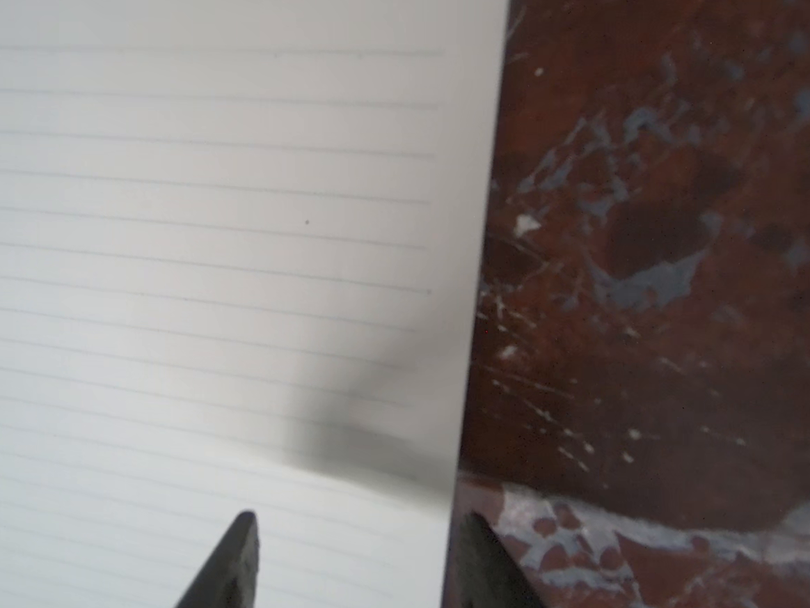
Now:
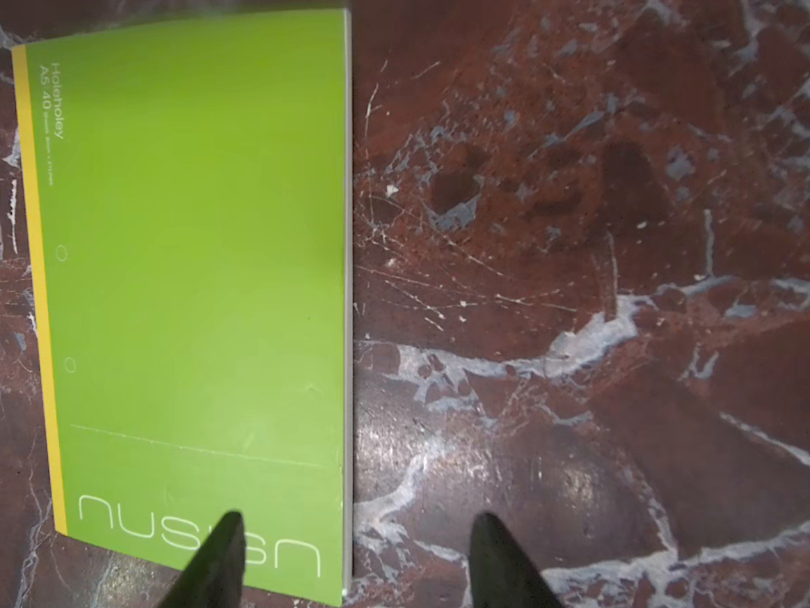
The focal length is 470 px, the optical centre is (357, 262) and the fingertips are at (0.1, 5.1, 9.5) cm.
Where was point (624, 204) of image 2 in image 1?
out of view
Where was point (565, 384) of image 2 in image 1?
[796, 577]
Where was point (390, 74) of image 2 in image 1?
out of view
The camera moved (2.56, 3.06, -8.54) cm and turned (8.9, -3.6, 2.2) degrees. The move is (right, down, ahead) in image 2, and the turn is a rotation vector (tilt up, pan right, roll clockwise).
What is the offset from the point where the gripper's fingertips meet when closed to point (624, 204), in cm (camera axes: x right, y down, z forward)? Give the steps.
Match in image 1: out of view, so can't triangulate
Estimated depth: about 15.5 cm
Right of the camera = (x - centre x) * depth / focal length = (624 - 357) * 15.5 / 470 = 8.8 cm
Down from the camera = (y - centre y) * depth / focal length = (204 - 262) * 15.5 / 470 = -1.9 cm
From the fingertips = (right, down, depth) - fingertips = (8.8, -1.9, 15.5) - (0.1, 5.1, 9.5) = (8.7, -7.0, 6.0) cm
Between the fingers? no
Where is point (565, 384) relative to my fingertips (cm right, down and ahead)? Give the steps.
Match in image 1: (796, 577)
Lens distortion: small
Without the rotation = (796, 577) rotated by (-8.9, 3.6, -2.2) degrees = (937, 703)
Disparity in x = 937 - 565 = 372 px
Pixels from centre = 937 - 357 = 580 px
Depth = (focal length * move right - pixels from centre * move ahead) / disparity = (470 * 2.56 - 580 * (-8.54)) / 372 = (1203.2 - (-4953.2)) / 372 = 6156.4 / 372 = 16.5 cm
Right of the camera: about 7.3 cm
Down from the camera: about 4.0 cm
From the fingertips = (right, down, depth) - fingertips = (7.3, 4.0, 16.5) - (0.1, 5.1, 9.5) = (7.2, -1.1, 7.0) cm
Between the fingers? no
